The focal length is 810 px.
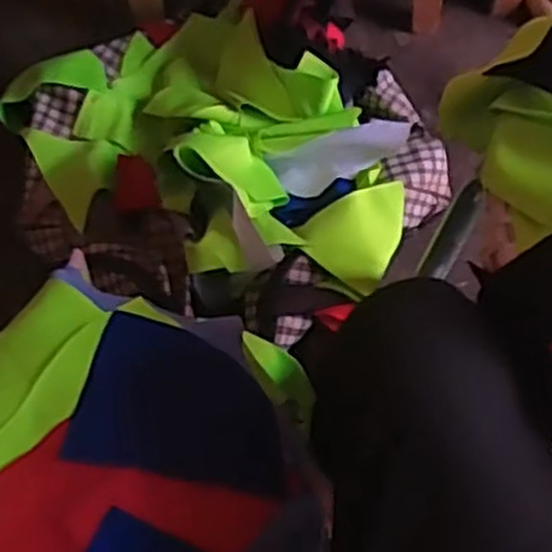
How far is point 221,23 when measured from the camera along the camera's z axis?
0.987m

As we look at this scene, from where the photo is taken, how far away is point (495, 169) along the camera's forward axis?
48.6 cm

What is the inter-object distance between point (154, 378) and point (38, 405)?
8.1 cm

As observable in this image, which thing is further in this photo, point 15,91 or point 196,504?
point 15,91

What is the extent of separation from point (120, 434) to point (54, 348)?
76 millimetres

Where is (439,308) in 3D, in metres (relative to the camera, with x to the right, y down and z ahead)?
(0.089, 0.018, 0.442)

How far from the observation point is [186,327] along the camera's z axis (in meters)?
0.593

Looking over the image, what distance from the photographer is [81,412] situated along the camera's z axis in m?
0.534

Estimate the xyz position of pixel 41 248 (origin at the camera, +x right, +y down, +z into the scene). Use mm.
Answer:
(-261, -30, 909)

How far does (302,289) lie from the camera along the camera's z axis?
84.4cm

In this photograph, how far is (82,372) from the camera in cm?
54.9

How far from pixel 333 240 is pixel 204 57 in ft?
0.984

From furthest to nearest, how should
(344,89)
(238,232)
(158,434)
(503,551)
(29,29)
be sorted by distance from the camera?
(29,29) → (344,89) → (238,232) → (158,434) → (503,551)

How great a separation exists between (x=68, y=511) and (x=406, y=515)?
0.222 meters

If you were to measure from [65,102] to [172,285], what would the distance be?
283mm

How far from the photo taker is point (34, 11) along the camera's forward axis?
1078 millimetres

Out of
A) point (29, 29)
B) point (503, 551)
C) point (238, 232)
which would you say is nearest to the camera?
point (503, 551)

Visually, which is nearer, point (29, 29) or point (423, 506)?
point (423, 506)

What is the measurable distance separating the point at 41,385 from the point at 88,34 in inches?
26.42

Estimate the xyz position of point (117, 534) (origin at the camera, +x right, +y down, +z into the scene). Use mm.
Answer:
(-98, 160, 489)

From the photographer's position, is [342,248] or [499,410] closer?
[499,410]

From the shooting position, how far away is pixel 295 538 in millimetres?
508

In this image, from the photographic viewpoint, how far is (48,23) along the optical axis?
1078 millimetres
